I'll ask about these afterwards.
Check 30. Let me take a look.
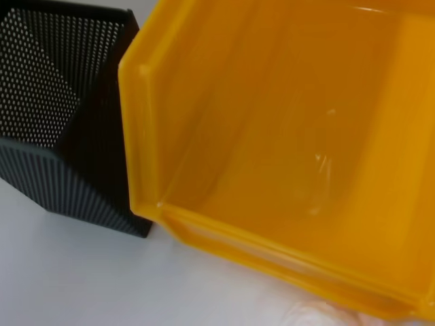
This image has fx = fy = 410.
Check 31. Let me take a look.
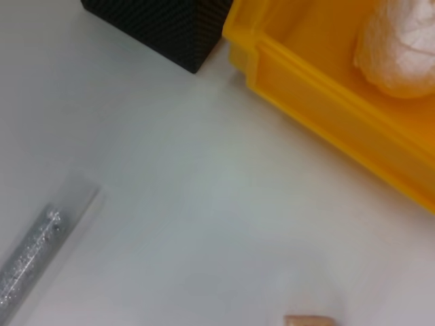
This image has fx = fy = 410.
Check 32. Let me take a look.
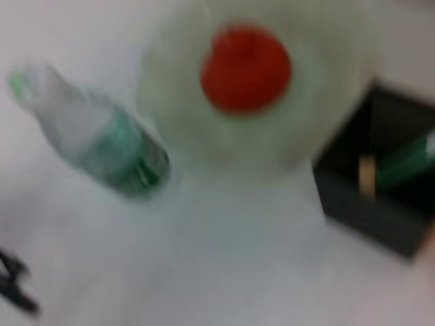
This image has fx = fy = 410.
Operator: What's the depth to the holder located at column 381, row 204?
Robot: That's 24.2 cm.
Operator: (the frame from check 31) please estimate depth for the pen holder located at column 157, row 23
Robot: 19.0 cm, roughly.
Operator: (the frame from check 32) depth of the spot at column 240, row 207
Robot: 34.8 cm, roughly.
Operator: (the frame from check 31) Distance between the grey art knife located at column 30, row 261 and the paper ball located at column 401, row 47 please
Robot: Around 19.1 cm, point to point.
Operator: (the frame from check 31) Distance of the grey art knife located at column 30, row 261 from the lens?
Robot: About 18.8 cm from the camera.
